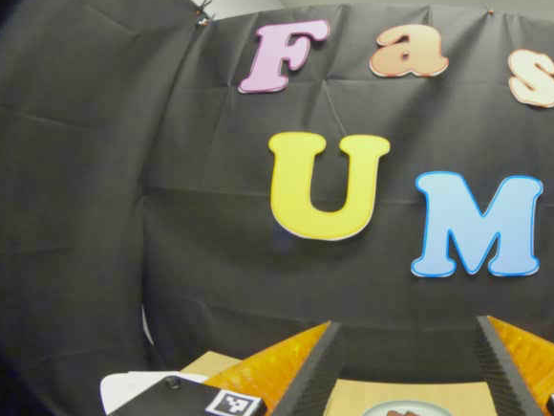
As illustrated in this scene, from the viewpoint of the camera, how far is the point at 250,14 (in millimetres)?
1066

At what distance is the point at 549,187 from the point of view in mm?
560

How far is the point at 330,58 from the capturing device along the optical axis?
0.888 metres

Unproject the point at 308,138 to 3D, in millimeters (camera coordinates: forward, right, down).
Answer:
(863, 86, -227)

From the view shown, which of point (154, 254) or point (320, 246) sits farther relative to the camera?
point (154, 254)

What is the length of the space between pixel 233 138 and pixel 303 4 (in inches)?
85.88

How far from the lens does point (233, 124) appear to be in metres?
0.977

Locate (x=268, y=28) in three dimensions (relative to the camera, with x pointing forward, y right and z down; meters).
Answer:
(1.000, -0.106, -0.758)

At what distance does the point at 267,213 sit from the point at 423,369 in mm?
697

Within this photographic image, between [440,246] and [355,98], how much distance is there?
1.802ft

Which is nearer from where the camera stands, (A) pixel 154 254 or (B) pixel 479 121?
(B) pixel 479 121

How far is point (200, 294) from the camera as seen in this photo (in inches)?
38.07

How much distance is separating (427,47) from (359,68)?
23.3cm

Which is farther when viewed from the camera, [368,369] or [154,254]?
[154,254]

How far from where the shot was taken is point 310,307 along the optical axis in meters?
0.842

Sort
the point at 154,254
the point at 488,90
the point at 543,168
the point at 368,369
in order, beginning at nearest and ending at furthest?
the point at 543,168 → the point at 488,90 → the point at 368,369 → the point at 154,254

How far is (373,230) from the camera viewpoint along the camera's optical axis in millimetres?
780

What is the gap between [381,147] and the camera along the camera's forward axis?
2.550ft

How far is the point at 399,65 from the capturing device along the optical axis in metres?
0.784

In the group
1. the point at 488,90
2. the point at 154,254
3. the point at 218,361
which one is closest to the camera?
the point at 488,90

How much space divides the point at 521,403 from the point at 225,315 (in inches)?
38.30

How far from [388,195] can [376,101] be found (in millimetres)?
320

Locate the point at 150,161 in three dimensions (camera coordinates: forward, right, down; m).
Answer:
(1.076, -0.496, -0.179)
